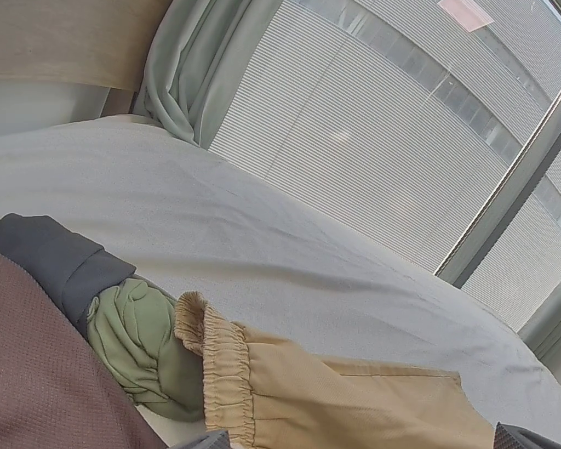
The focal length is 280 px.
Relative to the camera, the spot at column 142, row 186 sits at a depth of 53.1 cm.
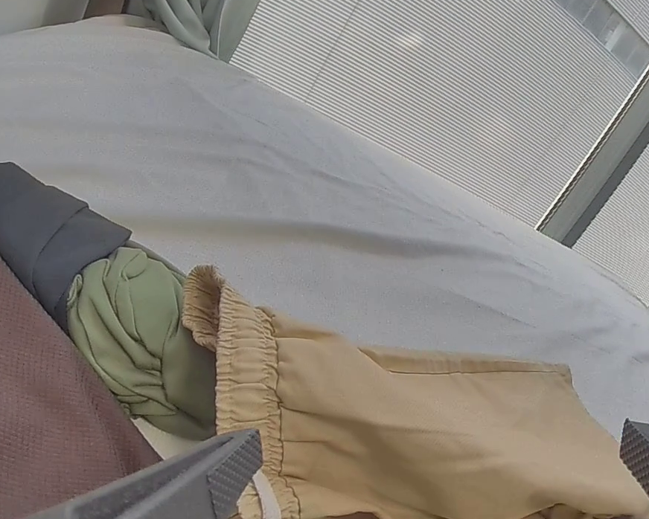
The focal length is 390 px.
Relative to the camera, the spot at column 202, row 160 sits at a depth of 49.0 cm.
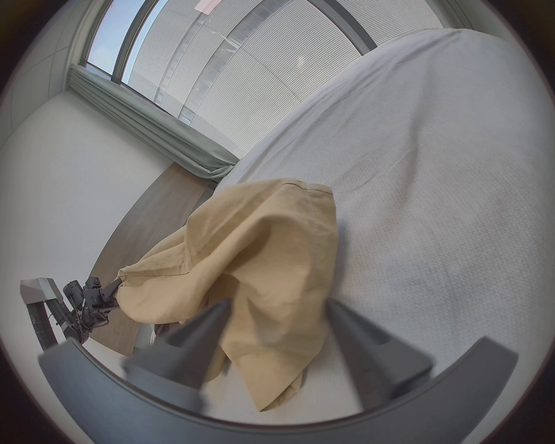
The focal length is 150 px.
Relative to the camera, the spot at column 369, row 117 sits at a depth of 17.6 cm.
